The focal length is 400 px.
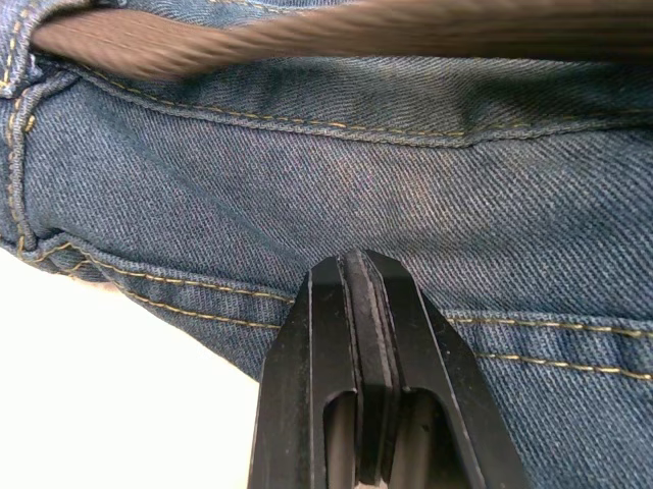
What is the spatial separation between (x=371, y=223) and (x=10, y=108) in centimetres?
8.8

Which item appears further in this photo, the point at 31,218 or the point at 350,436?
the point at 31,218

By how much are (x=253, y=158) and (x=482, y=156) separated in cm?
5.0

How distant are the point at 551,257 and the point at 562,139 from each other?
0.023 meters

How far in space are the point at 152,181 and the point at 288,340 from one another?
57mm

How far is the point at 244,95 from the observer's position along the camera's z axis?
92mm

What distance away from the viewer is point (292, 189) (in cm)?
9.2

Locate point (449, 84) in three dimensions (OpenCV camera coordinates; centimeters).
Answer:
(2.6, -3.4, 8.5)

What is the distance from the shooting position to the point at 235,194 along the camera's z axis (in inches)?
3.79

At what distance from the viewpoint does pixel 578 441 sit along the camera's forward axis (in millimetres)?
77

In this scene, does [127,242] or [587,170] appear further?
[127,242]

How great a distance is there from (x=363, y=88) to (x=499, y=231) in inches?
1.69

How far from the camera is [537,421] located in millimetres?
80

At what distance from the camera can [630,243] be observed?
0.074 meters

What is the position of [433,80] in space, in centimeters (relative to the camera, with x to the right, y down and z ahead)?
(2.3, -3.5, 8.6)

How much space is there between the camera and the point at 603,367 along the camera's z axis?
7.6cm

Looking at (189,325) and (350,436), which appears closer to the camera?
(350,436)

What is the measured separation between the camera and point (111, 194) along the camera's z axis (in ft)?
0.317

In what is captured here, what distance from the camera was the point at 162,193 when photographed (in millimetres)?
97

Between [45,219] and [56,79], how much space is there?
0.034 meters

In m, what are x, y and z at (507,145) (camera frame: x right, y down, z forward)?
(0.035, -0.019, 0.078)
